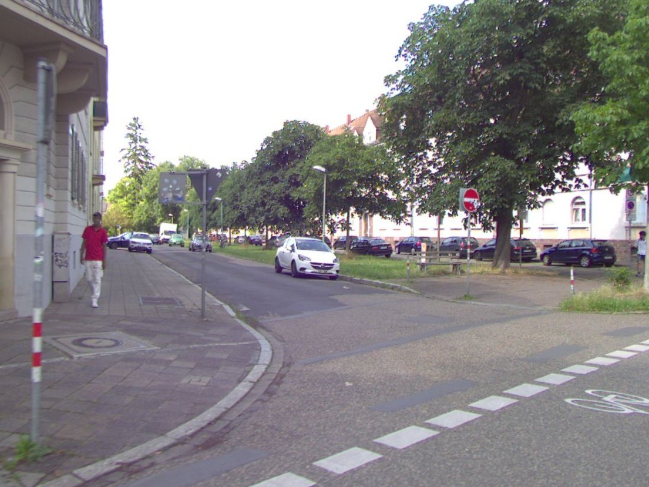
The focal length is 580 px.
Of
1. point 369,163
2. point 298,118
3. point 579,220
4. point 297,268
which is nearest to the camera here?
point 297,268

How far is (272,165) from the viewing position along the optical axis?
135 ft

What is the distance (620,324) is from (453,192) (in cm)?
1240

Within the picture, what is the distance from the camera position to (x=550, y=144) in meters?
22.2

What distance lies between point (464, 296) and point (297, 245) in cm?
780

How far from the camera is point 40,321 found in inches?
338

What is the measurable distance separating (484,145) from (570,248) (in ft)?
40.7

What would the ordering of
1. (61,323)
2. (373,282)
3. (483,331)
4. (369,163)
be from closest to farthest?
(61,323) → (483,331) → (373,282) → (369,163)

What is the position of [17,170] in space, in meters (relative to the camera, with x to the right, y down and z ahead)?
(-4.98, -1.14, 8.92)

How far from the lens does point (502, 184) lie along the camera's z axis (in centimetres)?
2122

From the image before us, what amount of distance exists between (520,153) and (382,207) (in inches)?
447

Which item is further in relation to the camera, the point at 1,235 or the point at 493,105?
the point at 493,105

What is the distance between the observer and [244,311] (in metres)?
12.0

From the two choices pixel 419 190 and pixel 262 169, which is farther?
pixel 262 169

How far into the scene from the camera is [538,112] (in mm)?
22356

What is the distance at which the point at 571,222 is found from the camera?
3761cm

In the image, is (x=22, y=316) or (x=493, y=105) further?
(x=493, y=105)

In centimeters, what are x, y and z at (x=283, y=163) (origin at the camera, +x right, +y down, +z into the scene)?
(-290, -535, 4048)

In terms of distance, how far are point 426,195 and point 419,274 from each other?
333 inches

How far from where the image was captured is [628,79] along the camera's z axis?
14008mm

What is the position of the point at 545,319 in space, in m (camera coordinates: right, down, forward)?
(3.92, 1.32, 11.15)

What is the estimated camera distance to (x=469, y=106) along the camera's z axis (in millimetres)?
22665

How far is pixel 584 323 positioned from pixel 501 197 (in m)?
11.1
